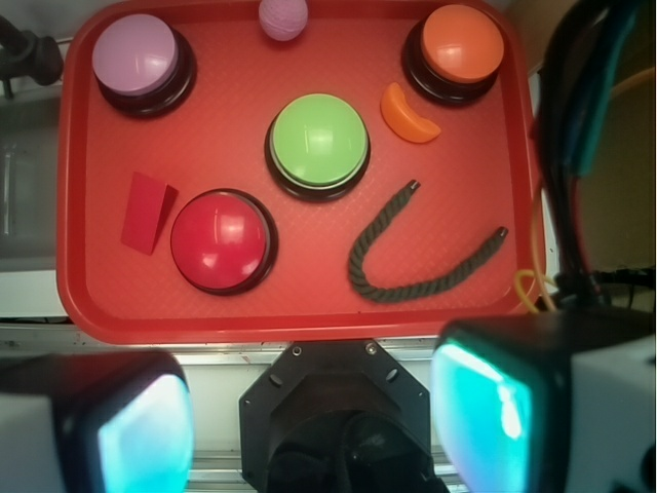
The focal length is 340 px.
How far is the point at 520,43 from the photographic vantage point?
0.284 meters

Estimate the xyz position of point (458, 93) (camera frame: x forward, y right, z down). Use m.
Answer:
(0.280, 0.125, -0.134)

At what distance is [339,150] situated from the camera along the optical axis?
25.6cm

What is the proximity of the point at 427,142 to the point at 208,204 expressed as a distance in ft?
0.624

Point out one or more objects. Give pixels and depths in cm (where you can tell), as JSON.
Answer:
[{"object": "rope", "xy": [416, 291]}, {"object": "green button", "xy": [319, 140], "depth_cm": 25.4}]

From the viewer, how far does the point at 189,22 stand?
0.288 m

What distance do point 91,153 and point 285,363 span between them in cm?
24.3

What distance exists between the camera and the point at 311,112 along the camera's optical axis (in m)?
0.255

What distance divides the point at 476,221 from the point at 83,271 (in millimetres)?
339

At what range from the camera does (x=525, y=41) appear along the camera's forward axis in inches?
11.11

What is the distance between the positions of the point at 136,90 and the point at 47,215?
0.135 meters

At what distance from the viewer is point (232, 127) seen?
28.6cm

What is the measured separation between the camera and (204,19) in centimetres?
28.7

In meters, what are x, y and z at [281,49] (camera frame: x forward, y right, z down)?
(0.290, -0.026, -0.177)

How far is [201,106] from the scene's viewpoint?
0.286 meters
